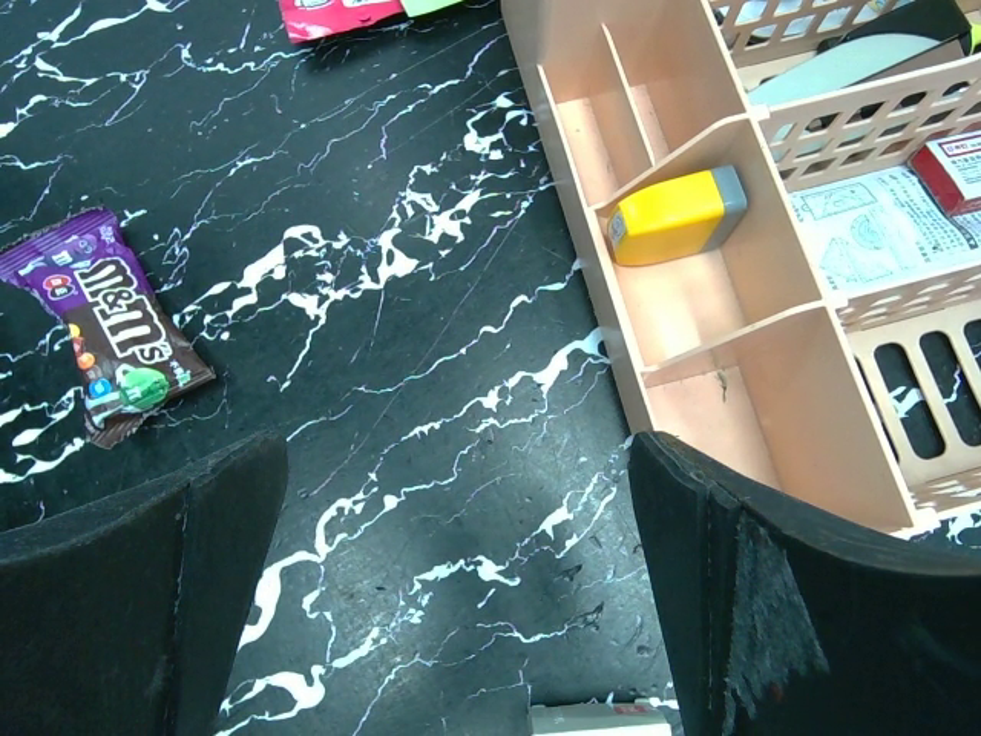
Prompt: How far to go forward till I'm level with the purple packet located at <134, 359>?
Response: 4.1 in

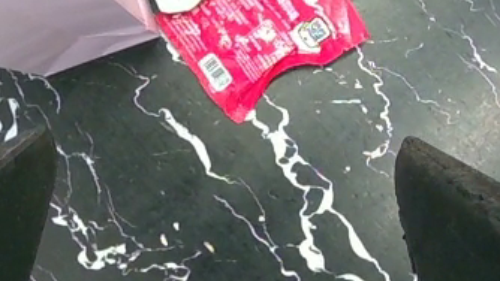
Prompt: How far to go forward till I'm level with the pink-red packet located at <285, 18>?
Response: 6.9 in

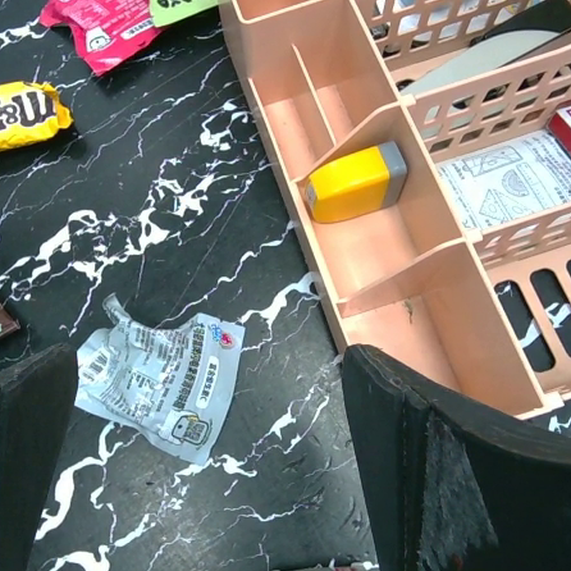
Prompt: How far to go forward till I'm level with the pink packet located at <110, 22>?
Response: 13.2 in

